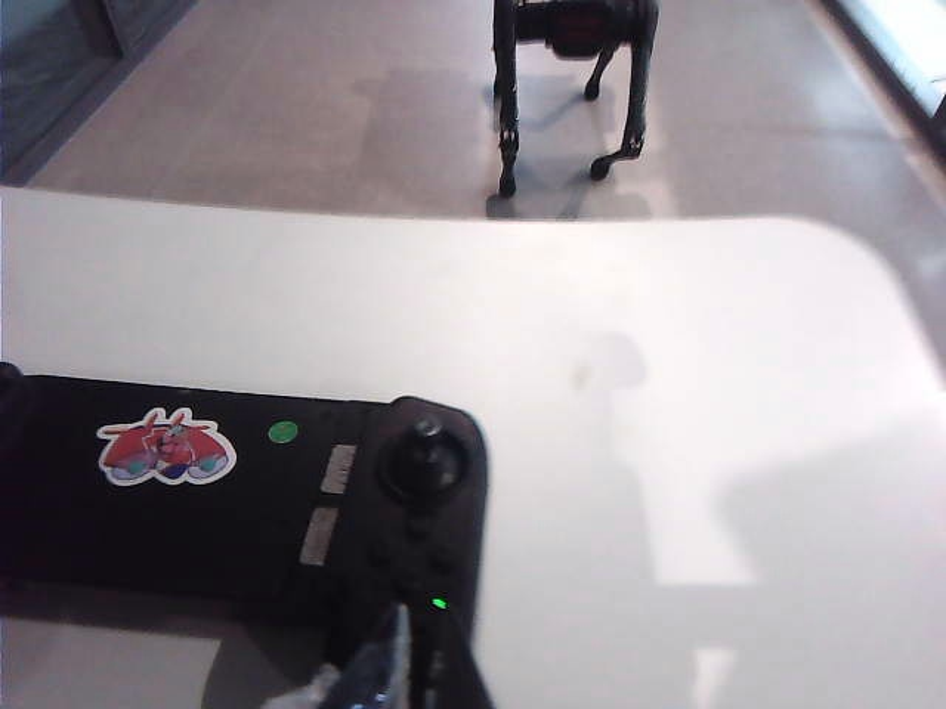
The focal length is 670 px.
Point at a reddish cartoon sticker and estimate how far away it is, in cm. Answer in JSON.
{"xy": [179, 449], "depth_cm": 22.8}
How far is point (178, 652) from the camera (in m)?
0.212
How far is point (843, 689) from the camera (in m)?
0.208
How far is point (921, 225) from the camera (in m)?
1.523
